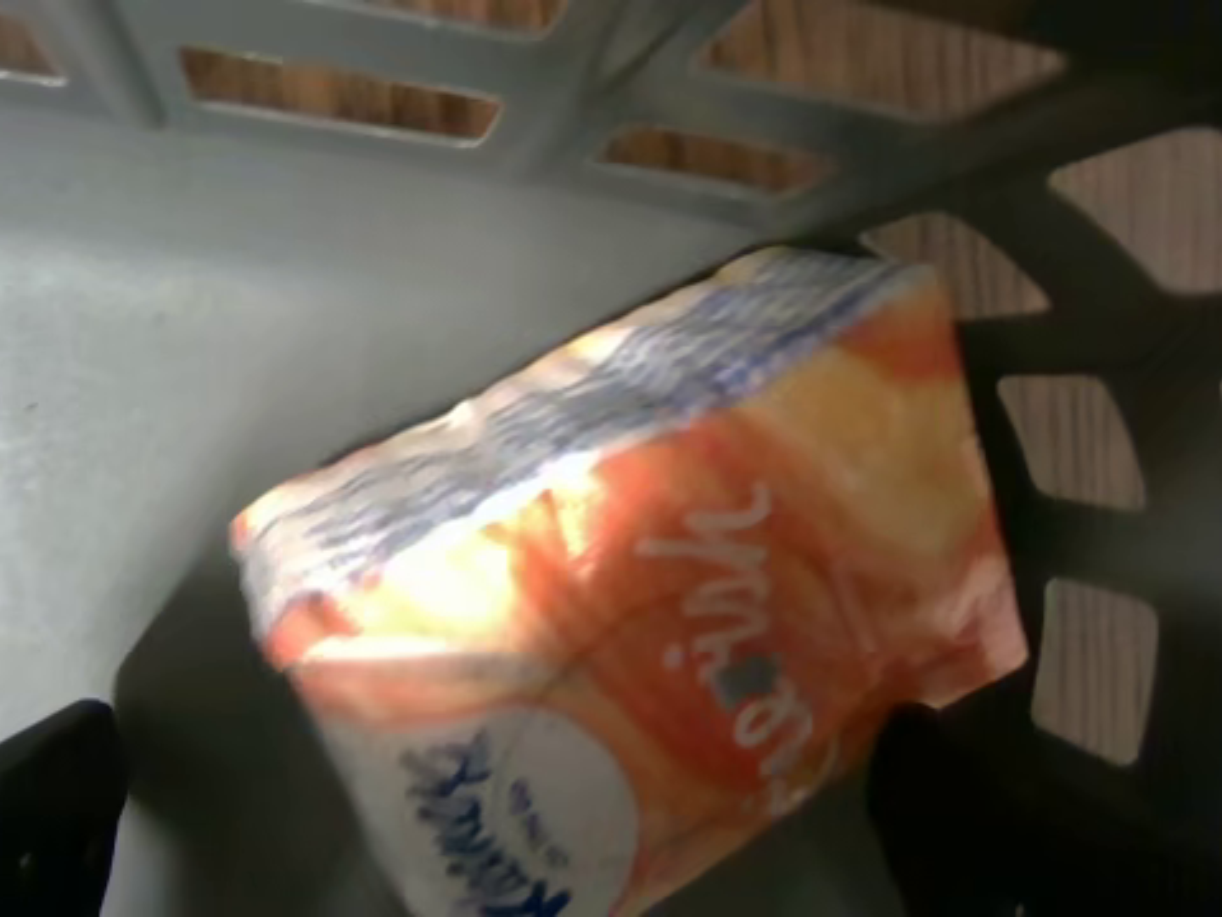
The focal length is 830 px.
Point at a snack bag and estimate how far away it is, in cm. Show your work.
Position in the image: (614, 594)
Endpoints: (336, 760), (974, 441)
Size in the image = √((974 - 336)² + (760 - 441)²) = 713 px
True size ≈ 7.3 cm
Depth = focal length × true size / size in the image = 830 × 7.3 / 713 = 8.5 cm
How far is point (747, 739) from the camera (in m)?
0.083
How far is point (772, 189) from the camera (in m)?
0.099
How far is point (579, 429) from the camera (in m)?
0.083
